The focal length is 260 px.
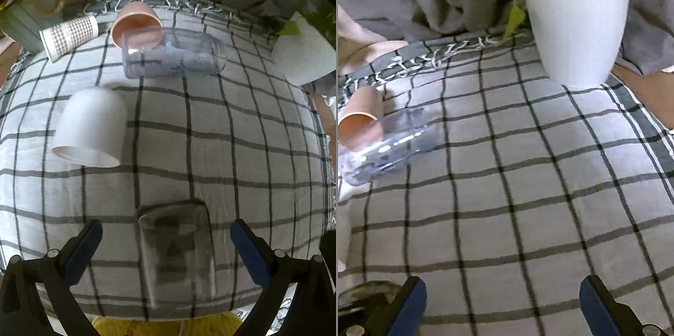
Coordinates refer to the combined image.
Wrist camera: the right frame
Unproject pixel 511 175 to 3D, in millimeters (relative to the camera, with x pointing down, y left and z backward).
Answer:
(8, -6, -275)

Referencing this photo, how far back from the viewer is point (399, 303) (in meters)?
0.081

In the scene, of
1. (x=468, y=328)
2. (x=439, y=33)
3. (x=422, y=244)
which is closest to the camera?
(x=468, y=328)

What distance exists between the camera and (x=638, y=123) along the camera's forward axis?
299 millimetres

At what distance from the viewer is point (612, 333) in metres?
0.068

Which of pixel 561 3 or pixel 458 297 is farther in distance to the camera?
pixel 561 3

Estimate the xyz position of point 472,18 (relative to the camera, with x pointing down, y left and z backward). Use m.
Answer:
(-0.285, 0.060, -0.426)

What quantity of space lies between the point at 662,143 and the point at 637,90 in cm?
11.4

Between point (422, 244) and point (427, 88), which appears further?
point (427, 88)

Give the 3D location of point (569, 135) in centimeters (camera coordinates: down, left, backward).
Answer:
(-3.9, -7.5, -29.9)

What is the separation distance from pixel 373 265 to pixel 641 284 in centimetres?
26.1

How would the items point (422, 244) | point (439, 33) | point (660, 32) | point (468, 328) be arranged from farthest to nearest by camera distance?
point (439, 33) > point (660, 32) > point (422, 244) > point (468, 328)

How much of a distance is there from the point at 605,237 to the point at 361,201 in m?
0.276

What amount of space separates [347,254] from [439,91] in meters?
0.271

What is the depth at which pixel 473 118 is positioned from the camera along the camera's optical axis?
33.7cm

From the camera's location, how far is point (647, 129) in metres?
0.290

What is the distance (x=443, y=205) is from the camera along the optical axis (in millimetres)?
262

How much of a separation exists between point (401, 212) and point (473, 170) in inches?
3.61

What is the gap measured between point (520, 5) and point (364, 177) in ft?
0.990

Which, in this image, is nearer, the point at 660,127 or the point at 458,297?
the point at 458,297

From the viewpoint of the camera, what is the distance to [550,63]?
351mm

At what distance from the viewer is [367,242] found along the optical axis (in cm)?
24.4

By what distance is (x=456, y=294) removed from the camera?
205 mm
